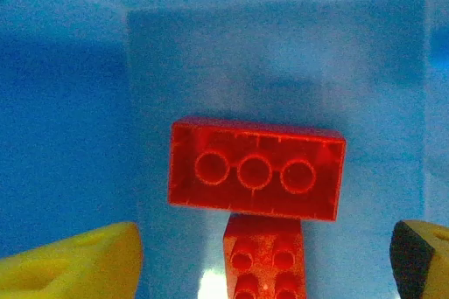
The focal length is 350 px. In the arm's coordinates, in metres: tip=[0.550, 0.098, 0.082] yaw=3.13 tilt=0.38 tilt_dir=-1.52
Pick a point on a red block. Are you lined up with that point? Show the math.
Red block: pixel (258, 169)
Going straight down, the gripper lands at: (268, 195)
Error right in the picture ~ -0.003 m
Error up in the picture ~ 0.010 m
Picture right, in the arm's axes = (cos(yaw), sin(yaw)) = (cos(3.13), sin(3.13)) = (-1.000, 0.012)
Picture up, in the arm's axes = (-sin(yaw), cos(yaw)) = (-0.012, -1.000)
Move = error right * picture right + error up * picture up = -0.003 * (-1.000, 0.012) + 0.010 * (-0.012, -1.000) = (0.003, -0.010) m
Target = tip + move = (0.550, 0.098) + (0.003, -0.010) = (0.553, 0.088) m
Distance to move = sqrt(0.003**2 + (-0.010)**2) = 0.010 m
Lined up (within 0.02 m)? 0.010 < 0.02, so yes
